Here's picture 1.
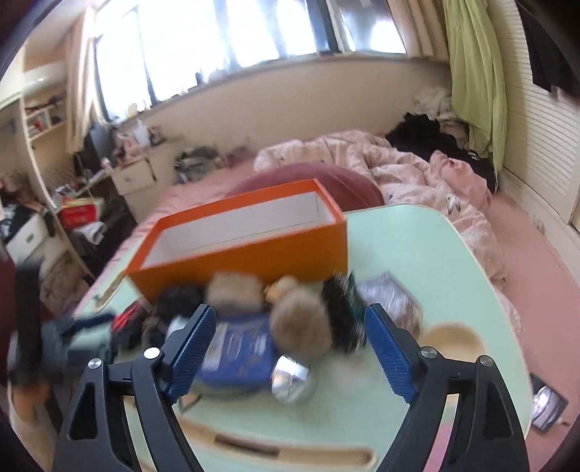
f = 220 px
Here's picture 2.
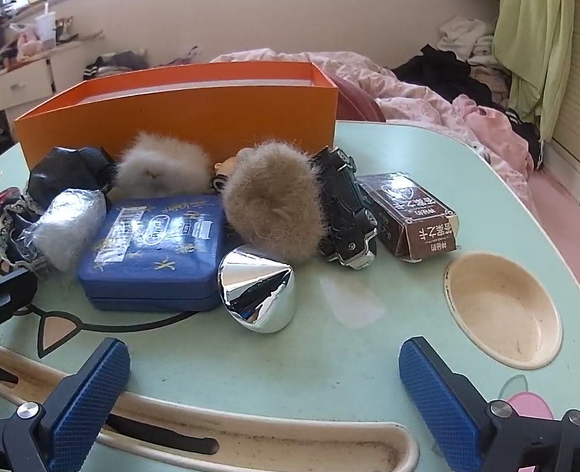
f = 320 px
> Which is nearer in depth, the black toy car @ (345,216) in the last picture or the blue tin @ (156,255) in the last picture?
The blue tin is closest.
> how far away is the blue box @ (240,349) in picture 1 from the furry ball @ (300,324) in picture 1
~4.9 cm
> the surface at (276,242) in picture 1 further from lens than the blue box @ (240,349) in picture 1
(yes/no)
Yes
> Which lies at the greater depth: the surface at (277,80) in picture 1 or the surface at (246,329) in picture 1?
The surface at (277,80) in picture 1, I'd say.
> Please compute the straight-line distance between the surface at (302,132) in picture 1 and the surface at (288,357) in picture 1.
Somewhere around 138.6 cm.
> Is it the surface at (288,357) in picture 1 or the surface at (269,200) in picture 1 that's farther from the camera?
That would be the surface at (269,200) in picture 1.
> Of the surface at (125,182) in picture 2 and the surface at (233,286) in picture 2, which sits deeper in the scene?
The surface at (125,182) in picture 2 is the farther one.
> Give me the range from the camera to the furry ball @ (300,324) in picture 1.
About 14.0 cm from the camera.
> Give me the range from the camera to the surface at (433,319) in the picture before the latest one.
I'd estimate 15.8 cm.
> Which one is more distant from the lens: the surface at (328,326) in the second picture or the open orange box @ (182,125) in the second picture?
The open orange box @ (182,125) in the second picture.
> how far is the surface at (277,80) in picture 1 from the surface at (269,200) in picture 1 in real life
Estimated: 123.5 cm.
